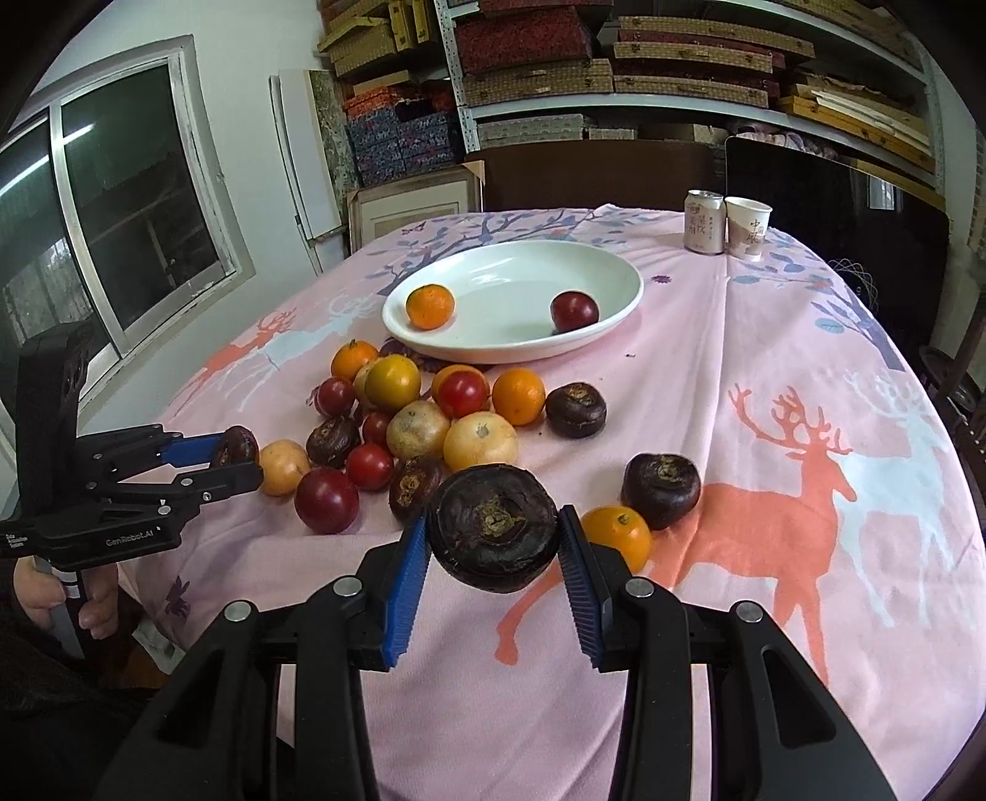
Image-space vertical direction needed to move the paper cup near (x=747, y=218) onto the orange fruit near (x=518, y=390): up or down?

down

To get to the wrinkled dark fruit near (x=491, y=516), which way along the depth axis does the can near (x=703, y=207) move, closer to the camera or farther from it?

closer

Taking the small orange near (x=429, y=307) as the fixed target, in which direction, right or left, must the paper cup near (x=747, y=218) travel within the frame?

left

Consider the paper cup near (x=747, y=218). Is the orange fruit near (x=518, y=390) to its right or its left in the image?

left

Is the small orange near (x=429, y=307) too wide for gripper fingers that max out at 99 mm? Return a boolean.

false

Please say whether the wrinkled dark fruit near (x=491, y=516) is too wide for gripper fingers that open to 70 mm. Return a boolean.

false

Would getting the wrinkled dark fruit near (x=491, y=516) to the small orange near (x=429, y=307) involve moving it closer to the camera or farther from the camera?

farther

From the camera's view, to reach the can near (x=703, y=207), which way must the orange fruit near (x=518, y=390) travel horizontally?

right

